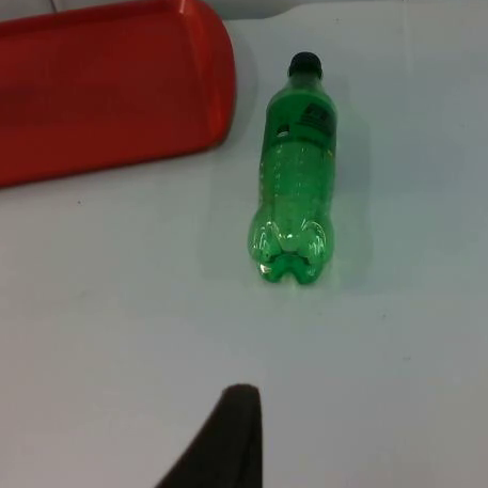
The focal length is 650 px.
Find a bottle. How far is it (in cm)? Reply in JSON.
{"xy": [292, 229], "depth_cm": 45.5}
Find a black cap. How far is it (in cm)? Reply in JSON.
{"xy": [305, 61], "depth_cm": 59.6}
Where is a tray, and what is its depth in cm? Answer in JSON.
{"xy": [104, 87], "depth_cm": 65.2}
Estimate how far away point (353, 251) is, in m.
0.504
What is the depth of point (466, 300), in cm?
46.9
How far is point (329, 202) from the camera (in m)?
0.501
